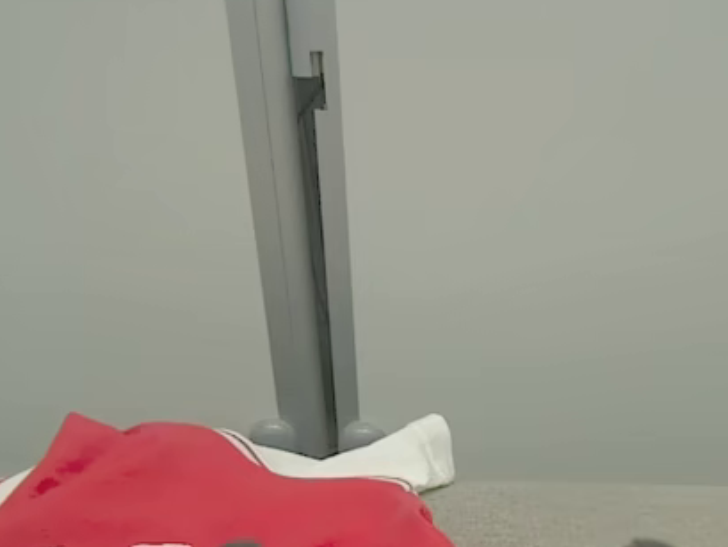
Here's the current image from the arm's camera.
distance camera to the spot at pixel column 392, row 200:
0.62 metres
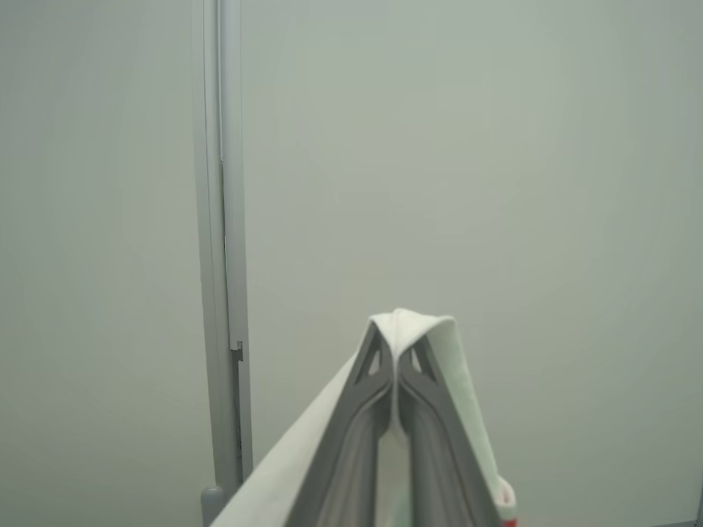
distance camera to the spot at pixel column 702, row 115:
0.61 metres
